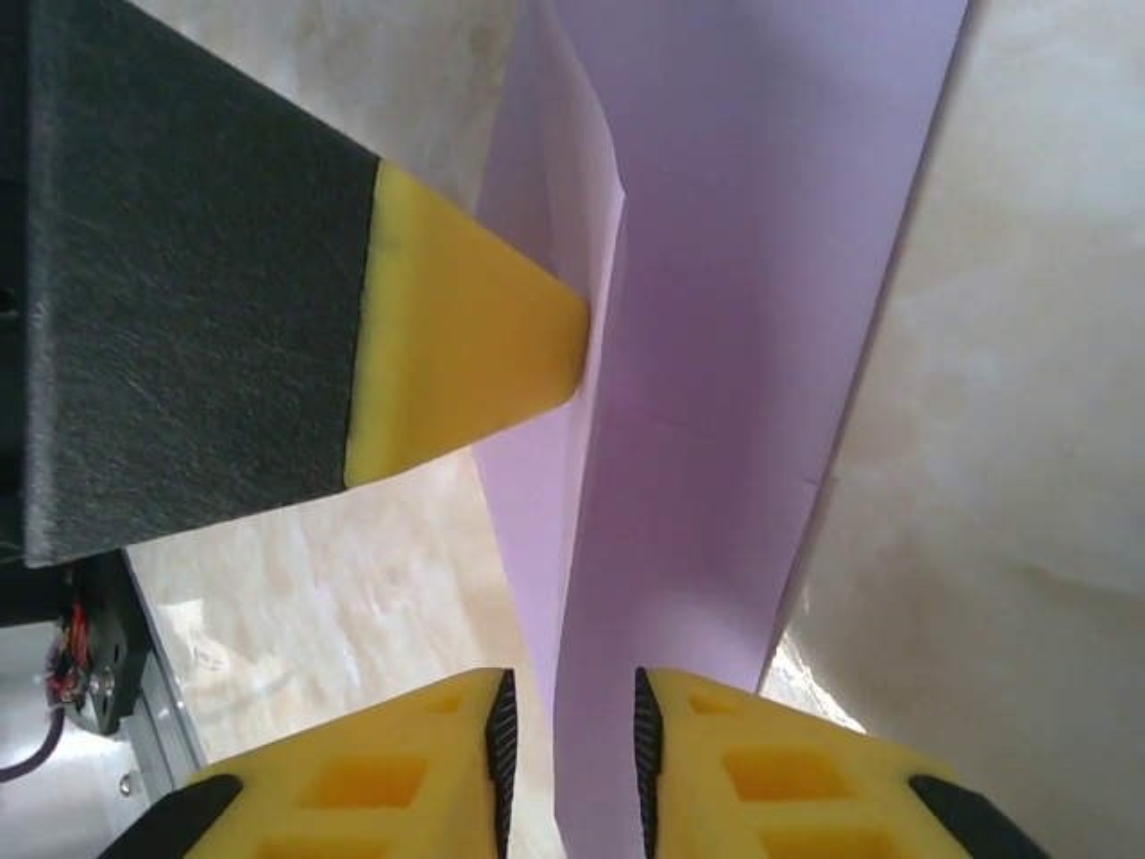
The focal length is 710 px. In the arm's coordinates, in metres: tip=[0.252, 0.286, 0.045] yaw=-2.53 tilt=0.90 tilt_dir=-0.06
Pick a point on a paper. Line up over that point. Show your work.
Paper: pixel (718, 201)
Spot straight below the gripper: (720, 656)
Offset right in the image: about 0.003 m
Offset up in the image: about 0.077 m
Image right, in the arm's axes = (cos(yaw), sin(yaw)) = (cos(-2.53), sin(-2.53)) = (-0.819, -0.574)
Image up, in the arm's axes = (-sin(yaw), cos(yaw)) = (0.574, -0.819)
Move = offset right * image right + offset up * image up = 0.003 * (-0.819, -0.574) + 0.077 * (0.574, -0.819) = (0.042, -0.065) m
Target = tip + move = (0.252, 0.286) + (0.042, -0.065) = (0.294, 0.221) m
Length of the move = sqrt(0.042^2 + (-0.065)^2) = 0.077 m
Already lined up (within 0.02 m)? 0.077 >= 0.02, so no
